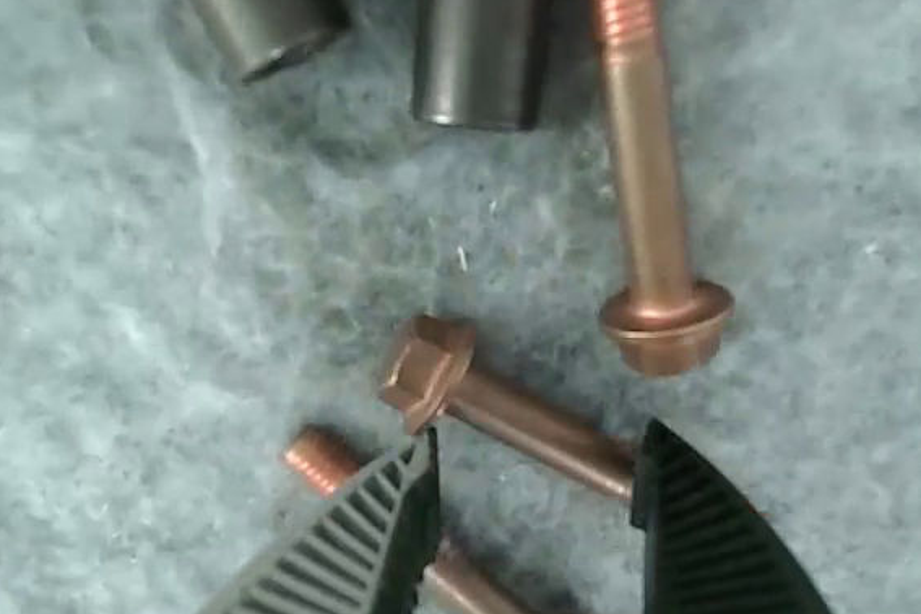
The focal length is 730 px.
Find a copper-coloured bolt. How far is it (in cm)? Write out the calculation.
Location: (668, 317)
Edge pixels: (660, 38), (668, 374)
Apparent size = sqrt((668 - 660)^2 + (374 - 38)^2) = 336 px
True size ≈ 4.9 cm
Distance = focal length * true size / apparent size = 730 * 4.9 / 336 = 10.6 cm
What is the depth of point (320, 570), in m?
0.096
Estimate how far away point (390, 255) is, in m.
0.119
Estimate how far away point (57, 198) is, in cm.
11.5
